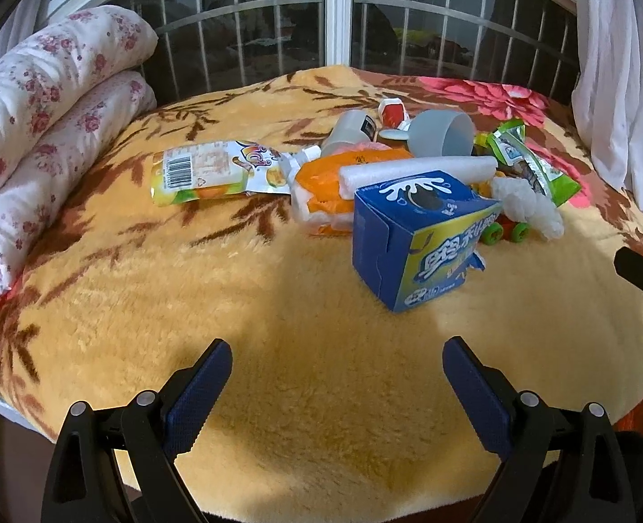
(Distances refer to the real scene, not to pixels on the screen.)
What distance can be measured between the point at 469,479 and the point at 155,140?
1.664 feet

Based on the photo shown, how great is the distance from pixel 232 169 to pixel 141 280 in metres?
0.12

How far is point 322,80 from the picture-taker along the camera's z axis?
1.596 feet

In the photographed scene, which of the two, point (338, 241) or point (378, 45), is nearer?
point (338, 241)

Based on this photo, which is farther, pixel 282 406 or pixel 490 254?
pixel 490 254

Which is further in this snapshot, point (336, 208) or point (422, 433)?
point (336, 208)

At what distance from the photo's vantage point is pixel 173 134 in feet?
1.15

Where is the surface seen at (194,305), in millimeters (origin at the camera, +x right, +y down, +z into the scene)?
(-79, 27, 156)

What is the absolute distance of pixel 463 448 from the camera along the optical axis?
0.10m

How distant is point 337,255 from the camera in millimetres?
188

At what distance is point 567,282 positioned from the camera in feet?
0.53

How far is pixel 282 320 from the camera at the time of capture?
0.494 feet

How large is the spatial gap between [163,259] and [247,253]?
0.228 feet

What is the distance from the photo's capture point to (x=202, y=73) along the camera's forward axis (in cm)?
60.5

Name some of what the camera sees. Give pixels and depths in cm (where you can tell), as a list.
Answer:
- orange bag (332, 182)
- foam tube (417, 167): 16.1 cm
- juice pouch (211, 173): 20.9 cm
- blue cookie box (420, 241): 11.6 cm

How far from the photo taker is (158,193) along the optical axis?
0.620ft

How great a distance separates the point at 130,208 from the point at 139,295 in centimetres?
15.7

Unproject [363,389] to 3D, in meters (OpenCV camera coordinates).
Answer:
(0.020, 0.061, 0.122)
